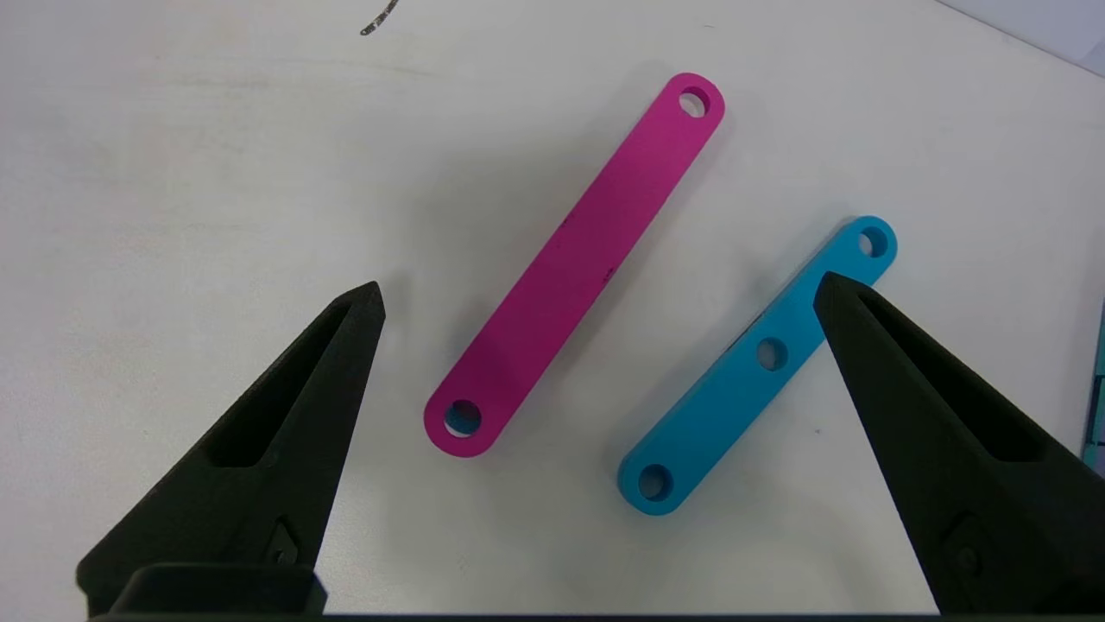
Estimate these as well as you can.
Query: Is the pink strip located at column 512, row 351 too wide for the jaws at an opening of 0.83 centimetres?
Result: yes
Query: To place the blue strip located at column 711, row 415 at the pink strip located at column 512, row 351, which direction across the image would it travel, left or right?
Result: left
